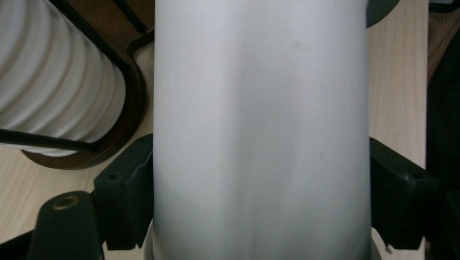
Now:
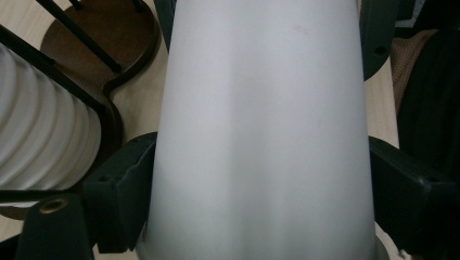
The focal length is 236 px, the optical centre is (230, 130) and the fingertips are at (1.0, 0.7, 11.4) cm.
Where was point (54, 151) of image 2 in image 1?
[84, 103]
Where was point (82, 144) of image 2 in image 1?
[109, 100]
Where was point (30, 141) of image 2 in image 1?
[63, 90]
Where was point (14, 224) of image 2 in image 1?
[45, 172]
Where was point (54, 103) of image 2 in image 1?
[84, 56]
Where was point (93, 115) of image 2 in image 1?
[118, 72]
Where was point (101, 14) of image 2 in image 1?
out of view
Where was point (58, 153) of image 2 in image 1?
[87, 105]
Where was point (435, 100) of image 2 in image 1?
out of view
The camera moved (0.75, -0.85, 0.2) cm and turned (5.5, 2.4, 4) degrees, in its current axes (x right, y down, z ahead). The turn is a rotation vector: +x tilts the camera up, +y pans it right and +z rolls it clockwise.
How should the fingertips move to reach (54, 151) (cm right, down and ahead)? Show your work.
Match in image 1: (84, 103)
Lens distortion: small
With the camera's turn undone = (84, 103) rotated by (-5.5, -2.4, -4) degrees = (70, 136)
Shift in x = 70 - 54 = 16 px
Pixels from centre = 70 - 230 = -160 px
Depth = (focal length × move right - pixels from centre × move ahead) / shift = (236 × 0.75 - (-160) × 0.2) / 16 = (177 - (-32)) / 16 = 209 / 16 = 13.1 cm
Right of the camera = (x - centre x) × depth / focal length = (54 - 230) × 13.1 / 236 = -9.8 cm
Down from the camera = (y - centre y) × depth / focal length = (151 - 130) × 13.1 / 236 = 1.2 cm
From the fingertips = (right, down, depth) - fingertips = (-9.8, 1.2, 13.1) - (1.0, 0.7, 11.4) = (-10.8, 0.5, 1.7) cm
Between the fingers? no
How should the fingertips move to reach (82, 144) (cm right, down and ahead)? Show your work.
Match in image 1: (109, 100)
Lens distortion: small
With the camera's turn undone = (109, 100) rotated by (-5.5, -2.4, -4) degrees = (96, 131)
Shift in x = 96 - 82 = 14 px
Pixels from centre = 96 - 230 = -134 px
Depth = (focal length × move right - pixels from centre × move ahead) / shift = (236 × 0.75 - (-134) × 0.2) / 14 = (177 - (-26.8)) / 14 = 203.8 / 14 = 14.6 cm
Right of the camera = (x - centre x) × depth / focal length = (82 - 230) × 14.6 / 236 = -9.2 cm
Down from the camera = (y - centre y) × depth / focal length = (144 - 130) × 14.6 / 236 = 0.9 cm
From the fingertips = (right, down, depth) - fingertips = (-9.2, 0.9, 14.6) - (1.0, 0.7, 11.4) = (-10.2, 0.2, 3.2) cm
Between the fingers? no
